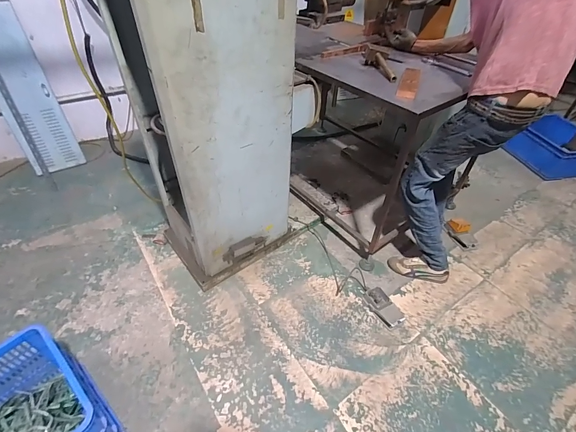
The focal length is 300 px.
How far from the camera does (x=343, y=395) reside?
1096mm

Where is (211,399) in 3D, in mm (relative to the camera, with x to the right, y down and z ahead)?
(-271, 654, 1078)

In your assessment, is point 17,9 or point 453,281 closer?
point 453,281

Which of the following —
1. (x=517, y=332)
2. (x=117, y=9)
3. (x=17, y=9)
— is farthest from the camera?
(x=17, y=9)

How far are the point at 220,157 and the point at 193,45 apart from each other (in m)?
0.348

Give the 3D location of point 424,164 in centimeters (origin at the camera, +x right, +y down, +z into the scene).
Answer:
(53.8, -20.3, 119.5)

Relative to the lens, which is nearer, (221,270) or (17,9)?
(221,270)

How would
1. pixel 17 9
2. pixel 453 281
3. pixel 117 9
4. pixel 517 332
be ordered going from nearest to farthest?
pixel 117 9
pixel 517 332
pixel 453 281
pixel 17 9

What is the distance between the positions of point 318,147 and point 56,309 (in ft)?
6.085

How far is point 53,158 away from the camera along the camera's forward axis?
2.001 m

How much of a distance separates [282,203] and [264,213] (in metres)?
0.101

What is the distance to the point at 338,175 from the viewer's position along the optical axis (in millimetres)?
2052

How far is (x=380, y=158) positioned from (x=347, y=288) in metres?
1.136

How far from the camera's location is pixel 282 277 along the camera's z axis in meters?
1.464

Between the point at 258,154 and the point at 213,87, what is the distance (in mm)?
321

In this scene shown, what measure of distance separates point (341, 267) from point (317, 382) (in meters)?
0.555

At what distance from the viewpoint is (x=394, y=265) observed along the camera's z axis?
1.487m

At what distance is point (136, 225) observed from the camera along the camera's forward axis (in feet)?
5.623

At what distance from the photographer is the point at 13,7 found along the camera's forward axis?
167.2 centimetres

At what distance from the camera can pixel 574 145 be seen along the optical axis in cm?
190.4

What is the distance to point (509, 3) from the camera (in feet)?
2.968

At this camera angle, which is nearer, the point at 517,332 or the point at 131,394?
the point at 131,394

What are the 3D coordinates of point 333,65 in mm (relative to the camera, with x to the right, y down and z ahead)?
(198, -647, 1301)
